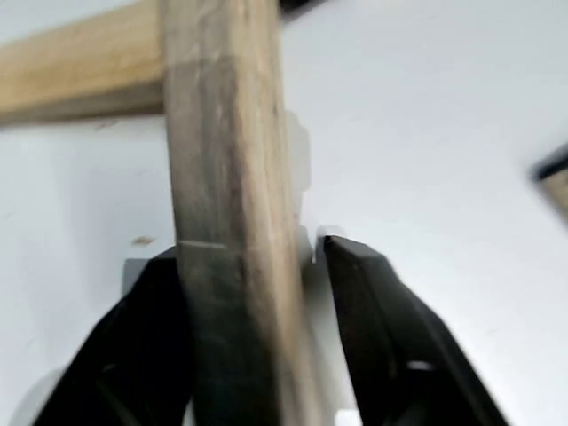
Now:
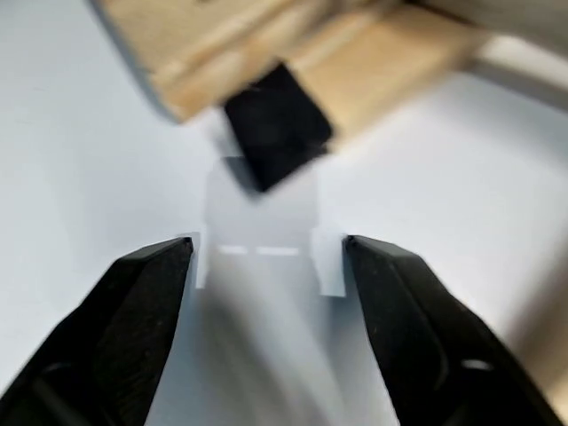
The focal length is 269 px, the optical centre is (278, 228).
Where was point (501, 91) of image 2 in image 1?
out of view
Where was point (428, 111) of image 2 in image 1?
out of view
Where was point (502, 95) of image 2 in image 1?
out of view
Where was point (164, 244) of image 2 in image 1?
on the gripper
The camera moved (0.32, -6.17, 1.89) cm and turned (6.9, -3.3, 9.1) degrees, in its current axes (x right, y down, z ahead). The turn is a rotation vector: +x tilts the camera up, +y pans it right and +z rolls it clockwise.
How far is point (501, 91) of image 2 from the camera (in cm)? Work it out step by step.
In image 1: out of view, so can't triangulate
Depth by eye ≈ 11.1 cm
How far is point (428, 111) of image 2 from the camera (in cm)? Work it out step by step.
In image 1: out of view, so can't triangulate
Depth by eye ≈ 11.3 cm
